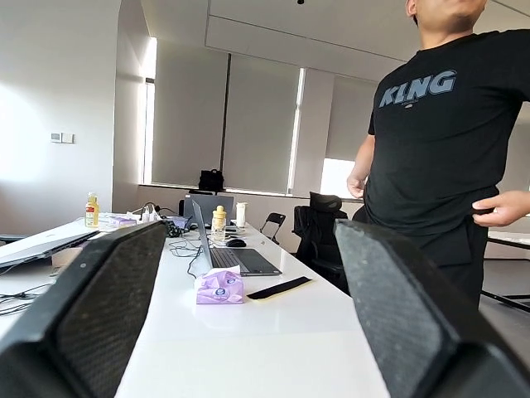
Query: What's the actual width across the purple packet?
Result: 0.12 m, roughly.
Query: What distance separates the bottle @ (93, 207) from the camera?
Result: 1.36 m from the camera.
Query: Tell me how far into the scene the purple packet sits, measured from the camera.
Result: Close to 0.63 m.
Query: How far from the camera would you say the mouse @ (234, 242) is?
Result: It's roughly 1.22 m from the lens.
